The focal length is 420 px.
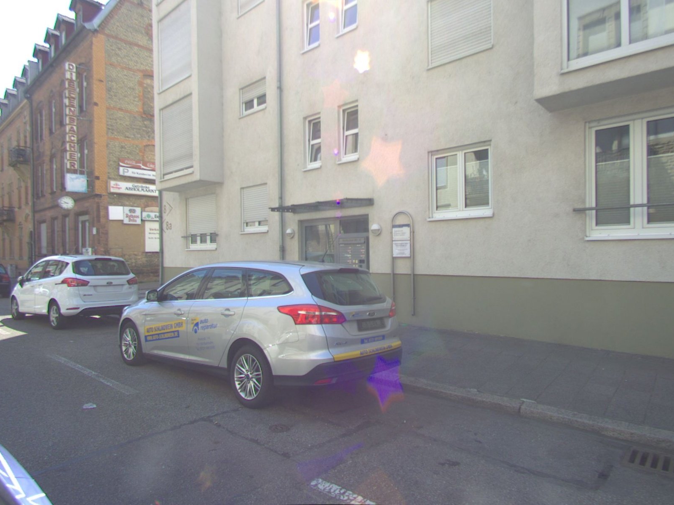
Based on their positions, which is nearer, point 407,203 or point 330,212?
point 407,203

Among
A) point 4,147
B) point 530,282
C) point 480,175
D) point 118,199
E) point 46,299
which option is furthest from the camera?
point 4,147

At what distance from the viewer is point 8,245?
3292 centimetres

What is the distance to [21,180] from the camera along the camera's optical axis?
28561 mm

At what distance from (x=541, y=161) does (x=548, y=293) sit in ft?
6.50

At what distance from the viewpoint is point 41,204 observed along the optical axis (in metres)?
26.2

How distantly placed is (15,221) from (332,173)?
106ft

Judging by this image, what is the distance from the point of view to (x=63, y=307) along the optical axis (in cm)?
871

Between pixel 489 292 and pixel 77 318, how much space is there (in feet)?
29.0

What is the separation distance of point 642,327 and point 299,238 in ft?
22.8

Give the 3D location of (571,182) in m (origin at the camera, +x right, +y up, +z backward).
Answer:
(3.48, 1.02, -6.26)

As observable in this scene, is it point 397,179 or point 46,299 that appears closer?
point 397,179

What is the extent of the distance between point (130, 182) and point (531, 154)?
19655 millimetres

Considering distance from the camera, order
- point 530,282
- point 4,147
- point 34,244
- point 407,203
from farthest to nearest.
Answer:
point 4,147
point 34,244
point 407,203
point 530,282

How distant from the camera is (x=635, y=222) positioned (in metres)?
5.81

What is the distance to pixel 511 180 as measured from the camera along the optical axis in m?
6.81

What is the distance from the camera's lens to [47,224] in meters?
25.3

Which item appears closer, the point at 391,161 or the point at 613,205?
the point at 613,205

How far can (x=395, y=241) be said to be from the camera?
8.30 meters

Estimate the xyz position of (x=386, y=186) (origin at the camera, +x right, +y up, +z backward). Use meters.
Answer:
(1.00, 1.30, -8.49)

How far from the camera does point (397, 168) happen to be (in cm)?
827

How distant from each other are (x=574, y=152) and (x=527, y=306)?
2.37 metres

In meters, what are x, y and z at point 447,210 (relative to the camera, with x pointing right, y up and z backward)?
(2.03, 0.75, -7.68)
